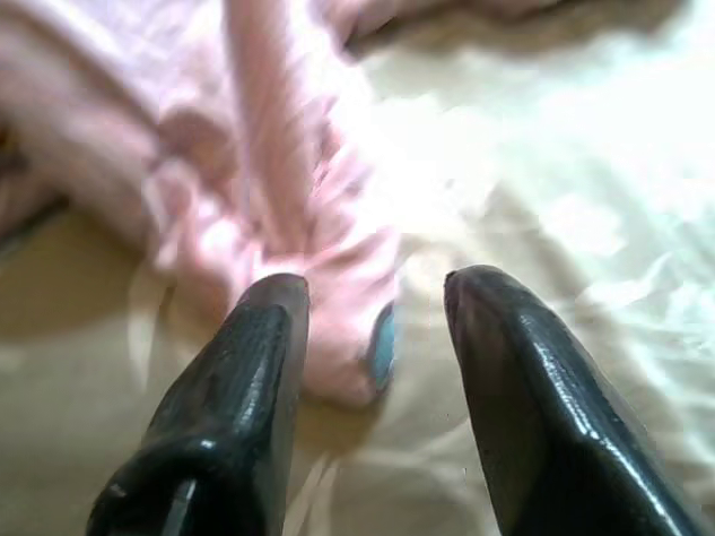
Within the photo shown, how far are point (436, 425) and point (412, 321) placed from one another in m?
0.05

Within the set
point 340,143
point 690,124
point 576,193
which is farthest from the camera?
point 690,124

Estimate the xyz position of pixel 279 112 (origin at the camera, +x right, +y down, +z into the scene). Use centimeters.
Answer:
(-3.9, -7.7, 22.3)

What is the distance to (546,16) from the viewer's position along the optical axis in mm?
377

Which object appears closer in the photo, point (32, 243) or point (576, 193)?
point (32, 243)

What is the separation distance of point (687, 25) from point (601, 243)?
283 mm

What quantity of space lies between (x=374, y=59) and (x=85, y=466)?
0.30 metres

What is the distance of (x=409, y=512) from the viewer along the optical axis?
0.20 meters

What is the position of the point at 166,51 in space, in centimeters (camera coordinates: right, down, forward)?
(-8.9, -10.1, 20.8)

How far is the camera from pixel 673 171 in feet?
0.97

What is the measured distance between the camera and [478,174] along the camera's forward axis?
27.5 centimetres

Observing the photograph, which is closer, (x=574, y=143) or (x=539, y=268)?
(x=539, y=268)

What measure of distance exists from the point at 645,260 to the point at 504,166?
0.10 metres

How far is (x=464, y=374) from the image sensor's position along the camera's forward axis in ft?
0.32

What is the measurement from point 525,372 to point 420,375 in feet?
0.49

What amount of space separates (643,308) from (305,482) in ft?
0.63

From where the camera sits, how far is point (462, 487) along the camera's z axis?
0.656 feet

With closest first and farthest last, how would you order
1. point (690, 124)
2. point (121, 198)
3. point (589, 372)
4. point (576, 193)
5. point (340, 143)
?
point (589, 372) < point (121, 198) < point (340, 143) < point (576, 193) < point (690, 124)

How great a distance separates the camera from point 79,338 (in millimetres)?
205

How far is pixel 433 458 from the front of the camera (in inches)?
7.93

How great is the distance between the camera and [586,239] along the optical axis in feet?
0.85

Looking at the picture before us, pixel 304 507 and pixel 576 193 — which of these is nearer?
pixel 304 507

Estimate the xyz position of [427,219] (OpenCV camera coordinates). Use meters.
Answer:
(0.038, -0.027, 0.251)
